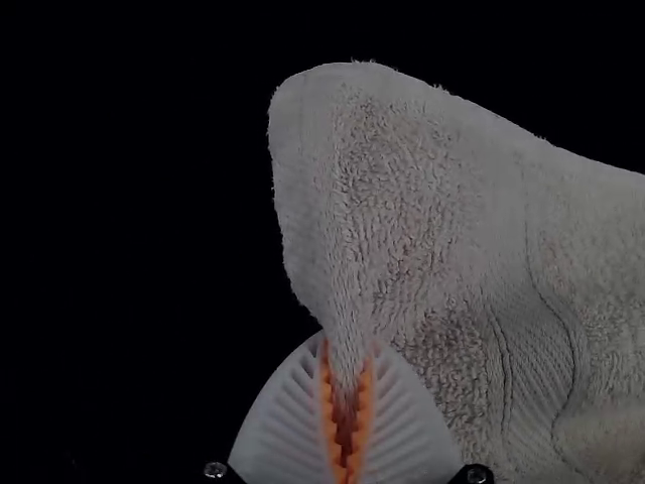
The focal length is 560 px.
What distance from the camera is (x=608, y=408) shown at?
15.4cm

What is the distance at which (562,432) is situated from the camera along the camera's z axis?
15.3 centimetres
